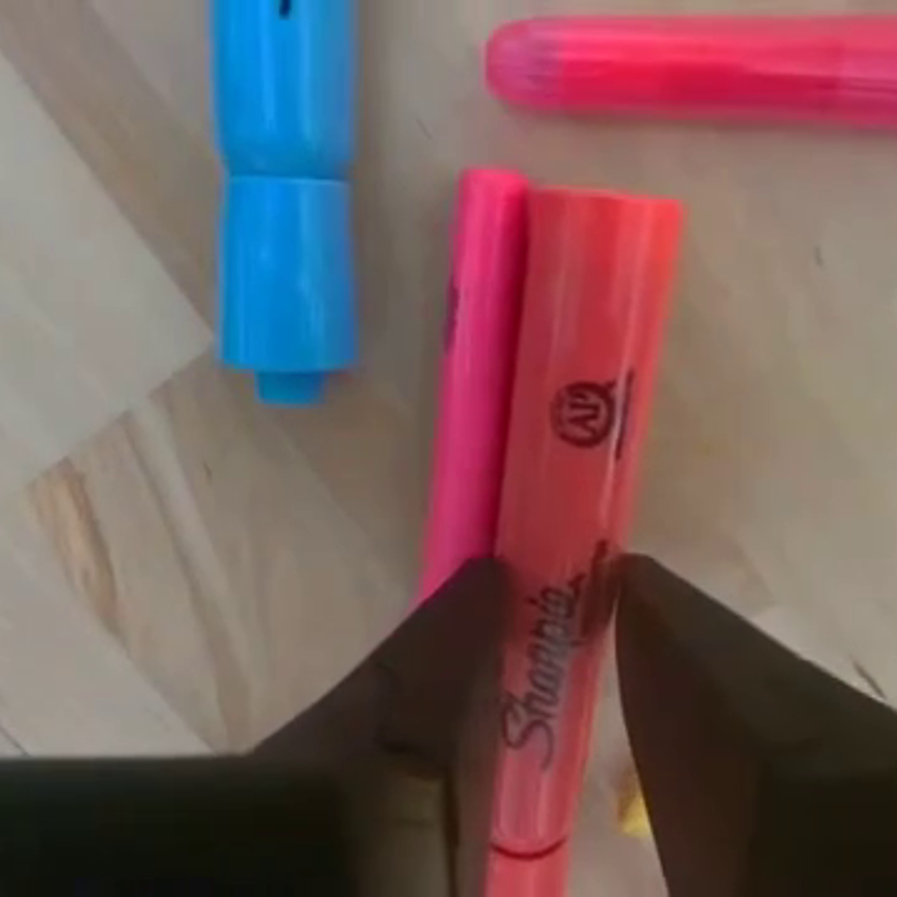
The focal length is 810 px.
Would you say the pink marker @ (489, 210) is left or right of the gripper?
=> Left
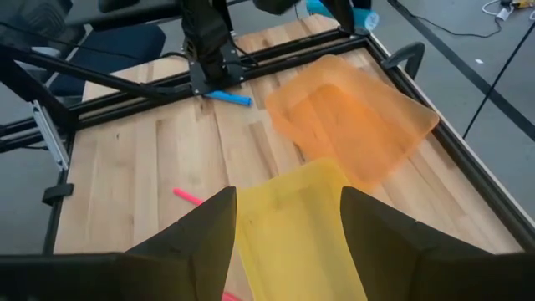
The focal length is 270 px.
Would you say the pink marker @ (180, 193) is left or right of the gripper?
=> Left
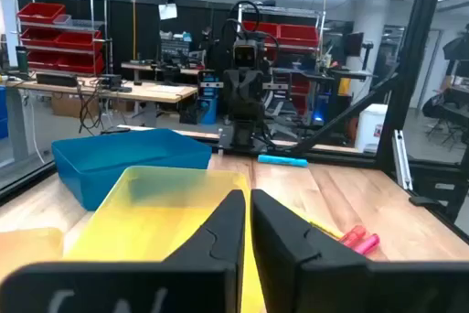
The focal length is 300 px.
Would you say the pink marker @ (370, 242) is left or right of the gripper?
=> Right
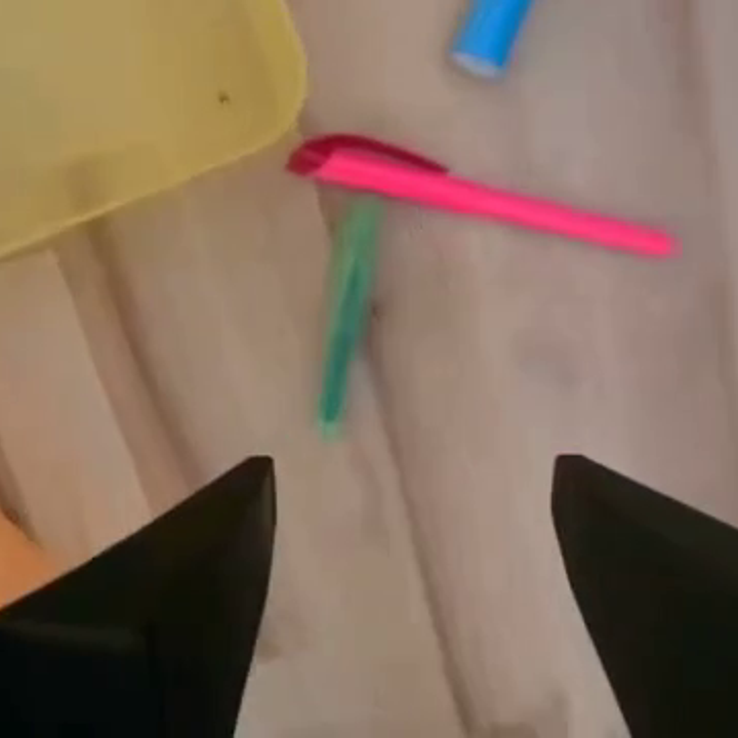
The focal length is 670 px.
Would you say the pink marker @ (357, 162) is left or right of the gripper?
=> Left
